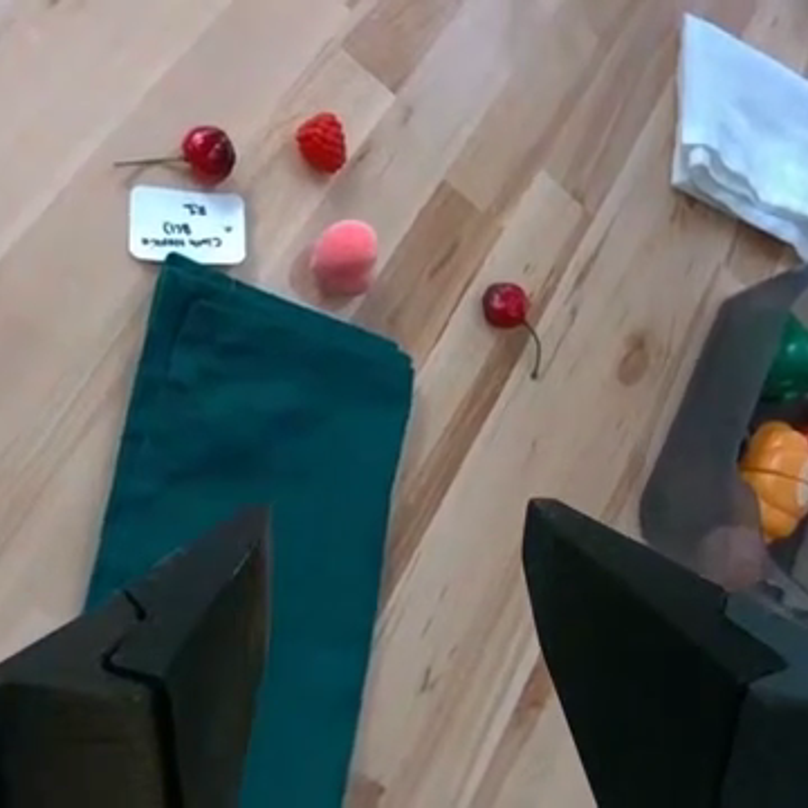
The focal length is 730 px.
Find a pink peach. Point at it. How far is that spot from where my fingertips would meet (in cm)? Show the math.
Where the fingertips would meet: at (413, 538), depth ≈ 11.0 cm
Pink peach: at (342, 256), depth ≈ 32.7 cm
Forward = object depth - fingertip depth = 32.7 - 11.0 = 21.7 cm
Right of the fingertips ≈ -1.2 cm
Down from the fingertips ≈ -8.8 cm
Straight-line distance = sqrt(forward^2 + right^2 + down^2) = sqrt(21.7^2 + (-1.2)^2 + (-8.8)^2) = 23.4 cm
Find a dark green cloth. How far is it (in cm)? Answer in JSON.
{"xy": [252, 470], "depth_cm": 31.5}
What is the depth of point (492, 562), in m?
0.366
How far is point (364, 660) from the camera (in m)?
0.324
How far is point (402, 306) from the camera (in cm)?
36.4
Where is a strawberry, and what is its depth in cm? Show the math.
Pixel: (324, 142)
Edge pixels: (320, 113), (320, 173)
Size in pixels = 173 - 113 = 60 px
Actual size ≈ 2.7 cm
Distance = focal length * actual size / size in pixels = 730 * 2.7 / 60 = 32.9 cm
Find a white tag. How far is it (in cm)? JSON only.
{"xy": [187, 221], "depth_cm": 32.4}
